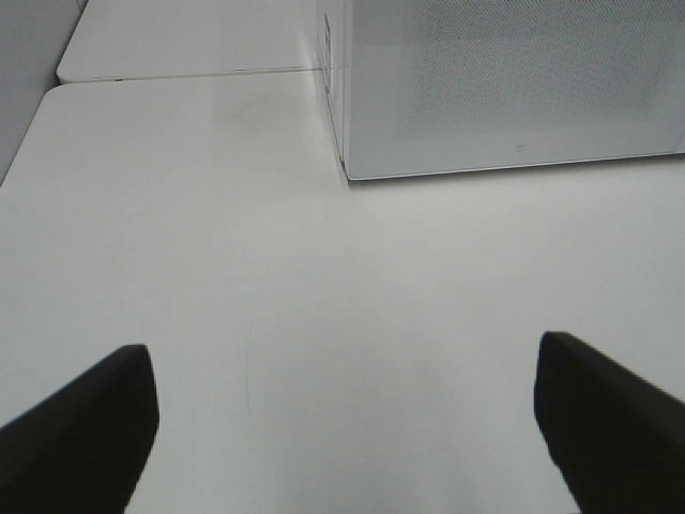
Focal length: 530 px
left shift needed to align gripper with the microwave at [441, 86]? no
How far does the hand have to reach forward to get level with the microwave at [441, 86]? 375 millimetres
